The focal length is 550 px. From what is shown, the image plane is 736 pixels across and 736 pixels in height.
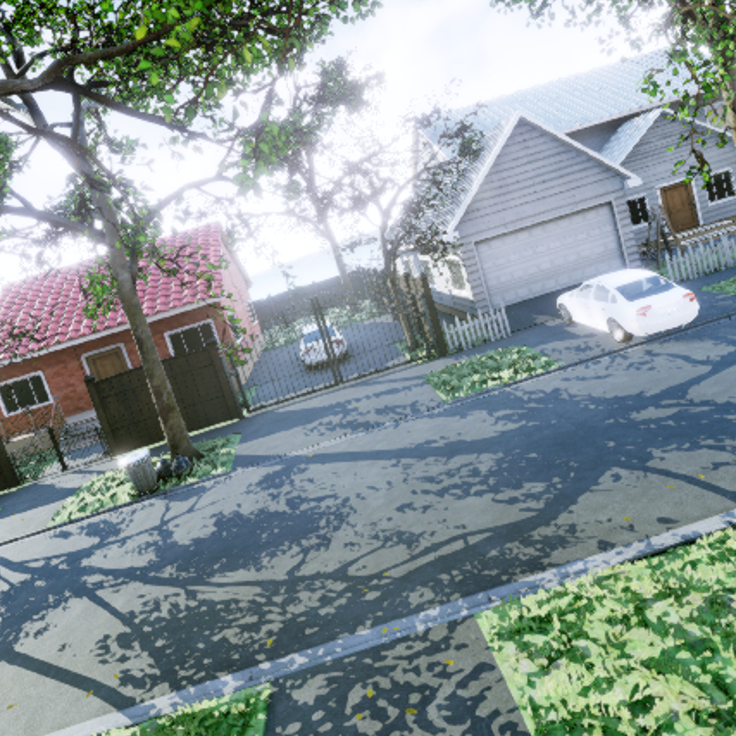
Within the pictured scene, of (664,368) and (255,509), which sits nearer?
(255,509)

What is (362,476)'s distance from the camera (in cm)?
1065

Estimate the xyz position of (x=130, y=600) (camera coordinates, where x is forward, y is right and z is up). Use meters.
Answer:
(8.67, -3.68, -3.53)

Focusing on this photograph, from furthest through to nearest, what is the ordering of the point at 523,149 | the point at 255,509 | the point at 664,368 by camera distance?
1. the point at 523,149
2. the point at 664,368
3. the point at 255,509

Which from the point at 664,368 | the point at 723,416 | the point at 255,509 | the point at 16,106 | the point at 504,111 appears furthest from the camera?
the point at 504,111

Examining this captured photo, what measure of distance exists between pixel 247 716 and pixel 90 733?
72.7 inches

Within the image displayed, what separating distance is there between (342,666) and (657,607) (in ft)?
10.6

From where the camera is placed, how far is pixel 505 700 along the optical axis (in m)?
5.06

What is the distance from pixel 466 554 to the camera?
7.38m

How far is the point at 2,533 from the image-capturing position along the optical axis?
1347 cm

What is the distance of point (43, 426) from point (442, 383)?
590 inches

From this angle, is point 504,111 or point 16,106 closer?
point 16,106

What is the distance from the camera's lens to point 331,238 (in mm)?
32646

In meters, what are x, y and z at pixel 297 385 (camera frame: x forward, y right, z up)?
(19.07, -2.48, -0.52)

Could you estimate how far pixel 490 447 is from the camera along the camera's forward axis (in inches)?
404

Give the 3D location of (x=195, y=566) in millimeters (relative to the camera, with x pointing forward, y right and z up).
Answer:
(9125, -2812, -3163)

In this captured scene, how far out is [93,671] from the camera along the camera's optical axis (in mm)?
7237

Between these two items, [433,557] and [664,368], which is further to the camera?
[664,368]

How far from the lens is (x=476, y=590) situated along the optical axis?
6698mm

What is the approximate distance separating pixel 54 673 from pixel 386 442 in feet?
22.6

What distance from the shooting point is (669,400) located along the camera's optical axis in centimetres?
999

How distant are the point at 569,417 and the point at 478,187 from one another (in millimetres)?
10220

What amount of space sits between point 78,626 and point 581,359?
37.8ft
